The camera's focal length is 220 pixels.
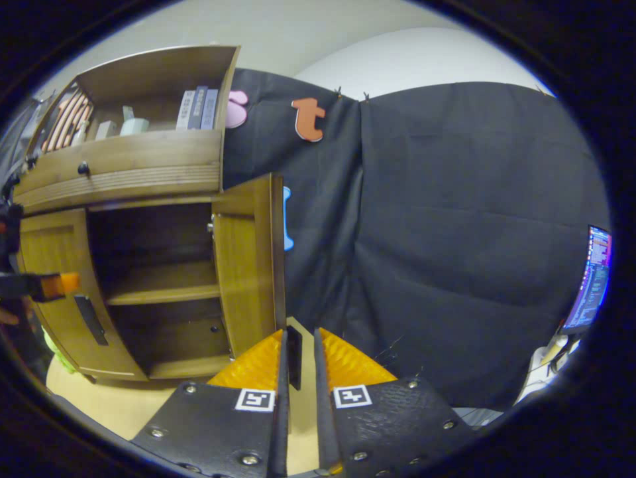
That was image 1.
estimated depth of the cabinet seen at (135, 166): 257 mm
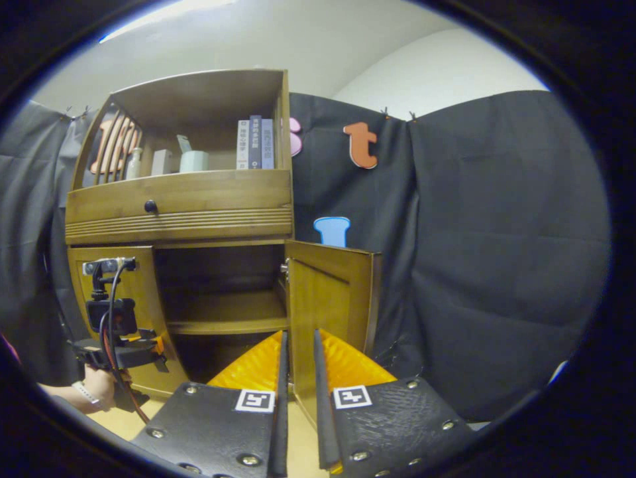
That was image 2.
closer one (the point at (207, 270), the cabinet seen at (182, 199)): the cabinet seen at (182, 199)
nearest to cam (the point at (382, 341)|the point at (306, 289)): the point at (306, 289)
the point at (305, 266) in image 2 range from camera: 317 mm
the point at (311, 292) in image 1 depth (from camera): 961 mm
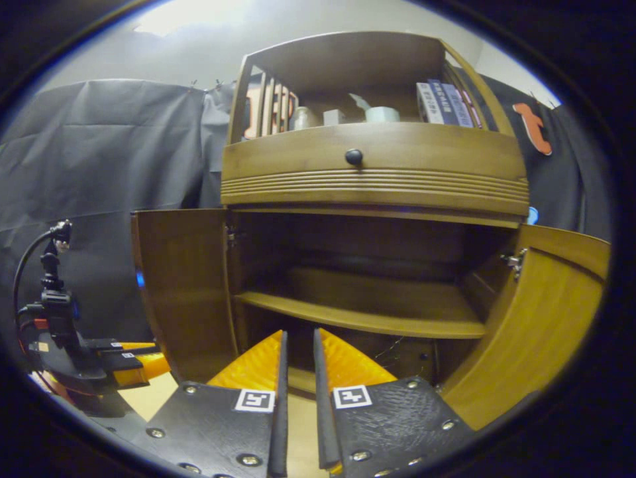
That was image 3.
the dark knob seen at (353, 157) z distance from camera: 288 mm
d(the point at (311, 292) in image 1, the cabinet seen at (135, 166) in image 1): 880 mm
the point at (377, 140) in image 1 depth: 888 mm
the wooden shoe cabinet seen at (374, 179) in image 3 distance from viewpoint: 293 mm
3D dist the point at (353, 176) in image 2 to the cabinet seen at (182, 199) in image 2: 738 mm
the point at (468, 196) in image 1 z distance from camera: 603 mm
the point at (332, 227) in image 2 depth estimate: 867 mm
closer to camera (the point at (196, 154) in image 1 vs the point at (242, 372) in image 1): the point at (242, 372) in image 1
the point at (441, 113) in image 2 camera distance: 754 mm
